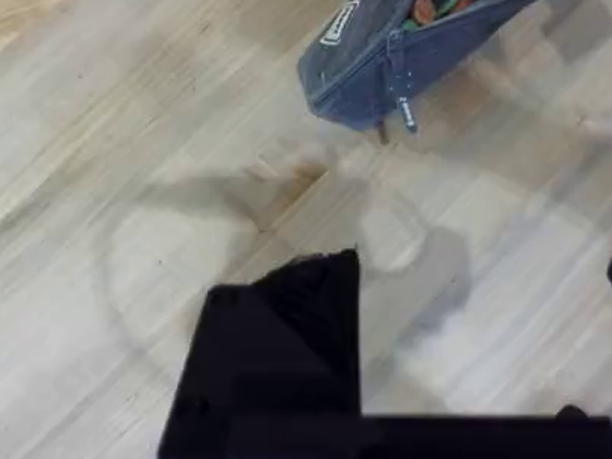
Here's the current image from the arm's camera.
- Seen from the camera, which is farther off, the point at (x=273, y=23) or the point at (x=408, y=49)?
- The point at (x=273, y=23).
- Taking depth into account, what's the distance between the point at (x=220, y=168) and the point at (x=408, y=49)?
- 17.0 cm.
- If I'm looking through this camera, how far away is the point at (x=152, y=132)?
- 43.7 cm.
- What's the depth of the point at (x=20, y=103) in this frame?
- 43.0 cm.
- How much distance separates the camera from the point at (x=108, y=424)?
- 43.3 cm.
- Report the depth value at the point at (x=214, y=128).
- 44.0 cm.
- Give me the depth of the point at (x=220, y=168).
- 44.0 cm.
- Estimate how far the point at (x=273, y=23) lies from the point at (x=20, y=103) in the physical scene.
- 19.8 cm.
